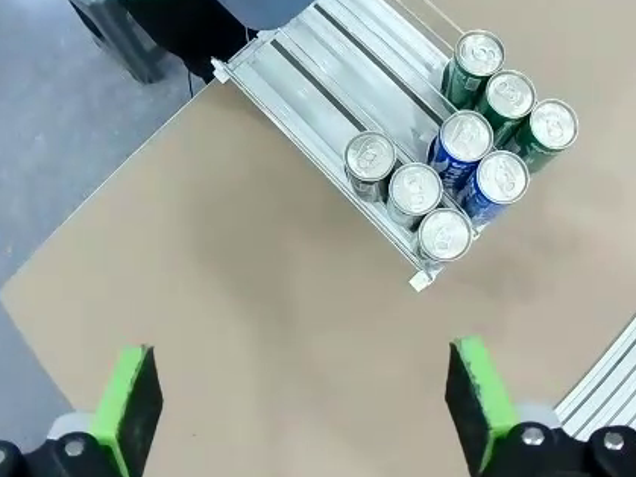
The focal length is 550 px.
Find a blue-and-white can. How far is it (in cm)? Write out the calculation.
Position in the image: (500, 181)
Edges: (478, 168), (507, 205)
Size in the image = √((507 − 478)² + (205 − 168)²) = 47 px
True size ≈ 4.5 cm
Depth = focal length × true size / size in the image = 550 × 4.5 / 47 = 52.7 cm
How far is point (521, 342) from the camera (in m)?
0.595
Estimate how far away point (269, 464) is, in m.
0.598
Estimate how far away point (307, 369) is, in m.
0.618
